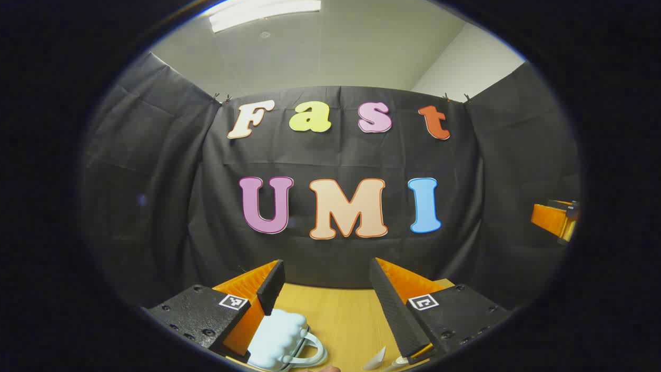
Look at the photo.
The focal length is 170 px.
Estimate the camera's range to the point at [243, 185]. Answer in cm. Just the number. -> 78.1
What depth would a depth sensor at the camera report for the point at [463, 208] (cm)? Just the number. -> 69.5
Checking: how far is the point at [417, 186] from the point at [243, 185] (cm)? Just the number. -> 86.3
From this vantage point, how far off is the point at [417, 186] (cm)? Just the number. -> 72.9
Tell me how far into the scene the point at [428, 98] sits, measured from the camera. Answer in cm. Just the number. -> 83.8
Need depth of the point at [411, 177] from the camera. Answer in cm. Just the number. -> 74.7
